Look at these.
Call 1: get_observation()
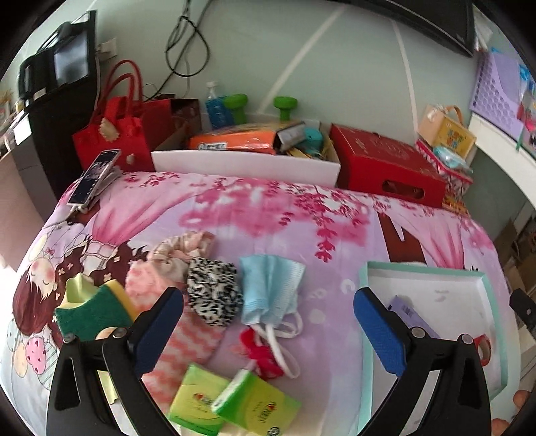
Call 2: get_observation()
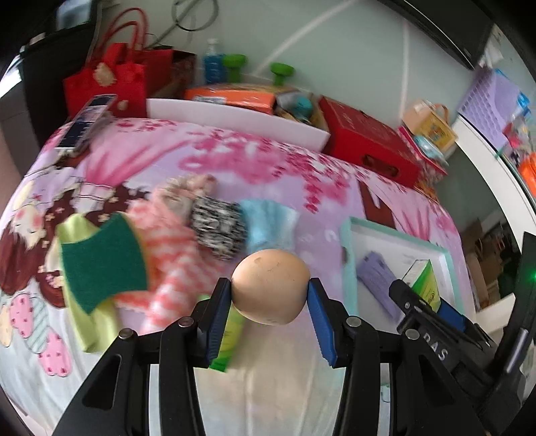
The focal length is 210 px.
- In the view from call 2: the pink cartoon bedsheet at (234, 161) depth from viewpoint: 32.3 centimeters.
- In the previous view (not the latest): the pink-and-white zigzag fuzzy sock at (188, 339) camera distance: 16.1 centimeters.
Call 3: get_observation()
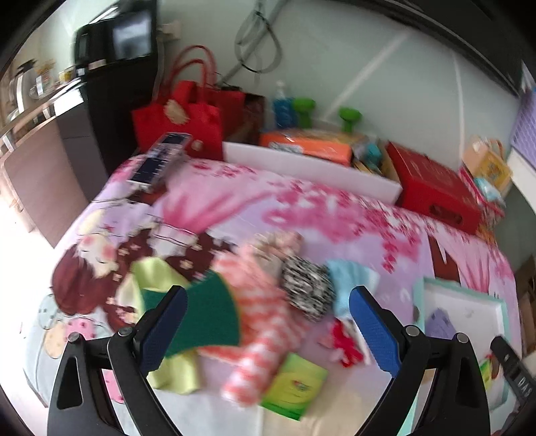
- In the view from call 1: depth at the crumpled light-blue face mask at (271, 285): 20.2 centimeters.
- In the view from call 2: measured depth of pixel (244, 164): 32.5 centimeters.
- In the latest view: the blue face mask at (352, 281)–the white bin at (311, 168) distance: 27.1 centimeters.
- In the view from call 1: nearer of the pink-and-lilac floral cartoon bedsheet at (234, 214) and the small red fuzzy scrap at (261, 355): The small red fuzzy scrap.
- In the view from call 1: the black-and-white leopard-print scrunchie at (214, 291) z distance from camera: 18.0 centimeters.
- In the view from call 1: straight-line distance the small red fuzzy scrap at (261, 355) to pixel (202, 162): 37.1 centimeters.
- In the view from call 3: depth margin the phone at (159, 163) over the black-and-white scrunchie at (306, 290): 15.9 centimeters.
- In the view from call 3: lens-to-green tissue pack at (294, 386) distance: 15.3 centimeters.
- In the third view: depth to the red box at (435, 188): 39.5 centimeters.
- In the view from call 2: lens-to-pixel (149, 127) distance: 32.5 centimeters.
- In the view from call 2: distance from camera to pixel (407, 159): 49.1 centimeters.
